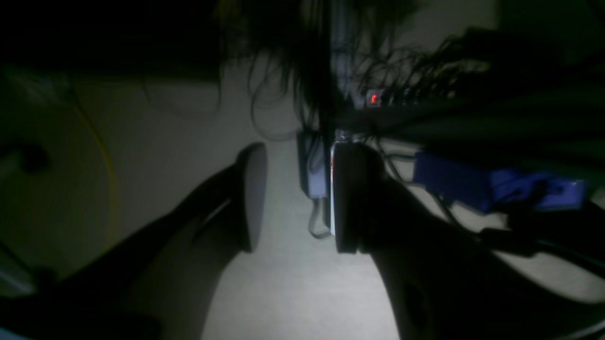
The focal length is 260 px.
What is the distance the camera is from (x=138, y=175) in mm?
262

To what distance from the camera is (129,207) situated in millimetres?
269

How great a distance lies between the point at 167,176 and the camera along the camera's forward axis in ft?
0.869

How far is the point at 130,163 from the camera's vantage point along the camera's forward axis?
0.259 metres

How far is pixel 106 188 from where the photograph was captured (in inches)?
10.35

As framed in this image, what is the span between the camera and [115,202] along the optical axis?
0.267m
